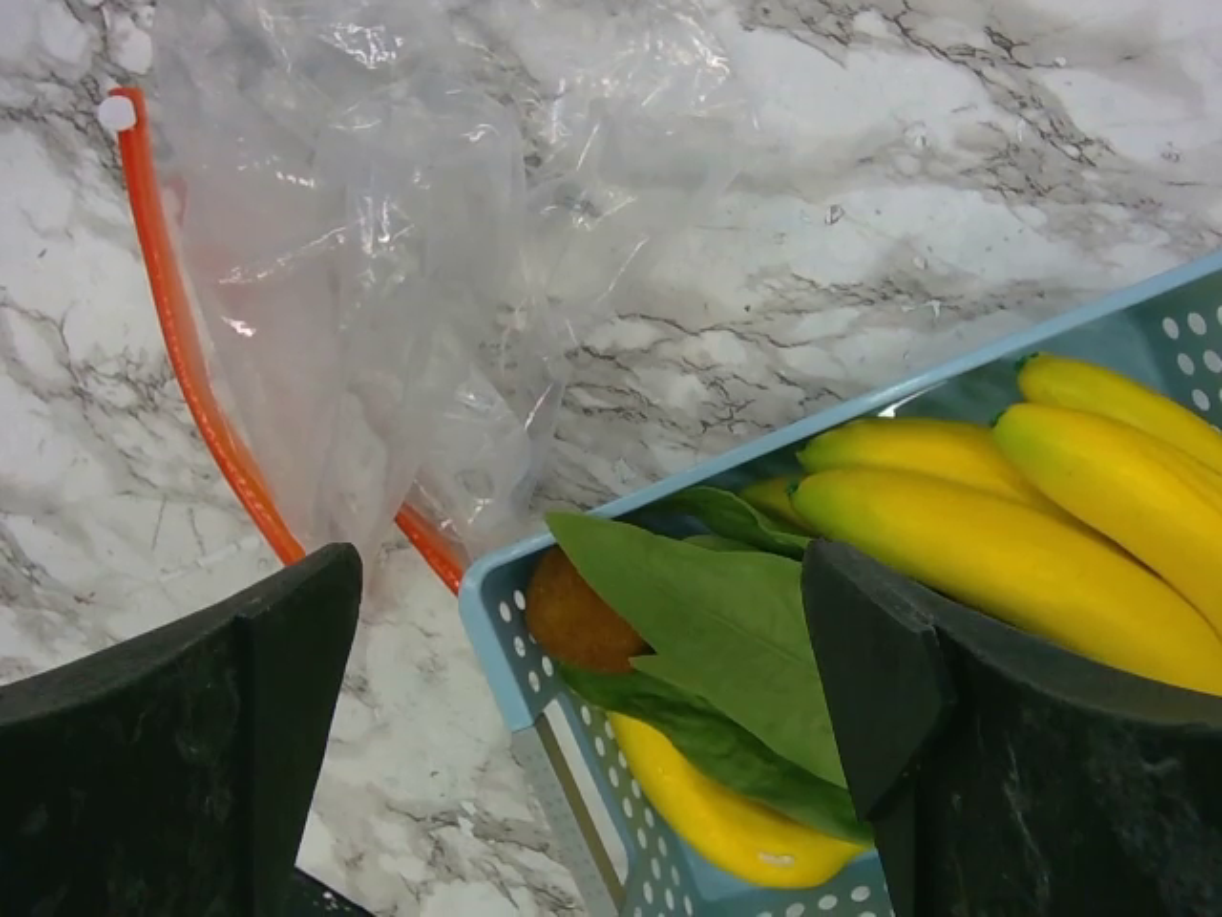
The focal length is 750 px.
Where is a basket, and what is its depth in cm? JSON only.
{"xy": [1156, 329], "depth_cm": 28.6}
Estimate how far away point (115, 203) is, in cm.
38.7
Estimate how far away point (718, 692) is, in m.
0.243
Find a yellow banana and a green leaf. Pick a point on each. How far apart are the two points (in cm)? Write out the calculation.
Yellow banana: pixel (999, 554), depth ≈ 22.5 cm
Green leaf: pixel (718, 616), depth ≈ 24.2 cm
Difference in the image plane ≈ 8.5 cm
Depth difference = 24.2 - 22.5 = 1.7 cm
Total distance = sqrt(difference in the image plane^2 + depth difference^2) = sqrt(8.5^2 + 1.7^2) = 8.7 cm
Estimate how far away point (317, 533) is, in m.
0.382
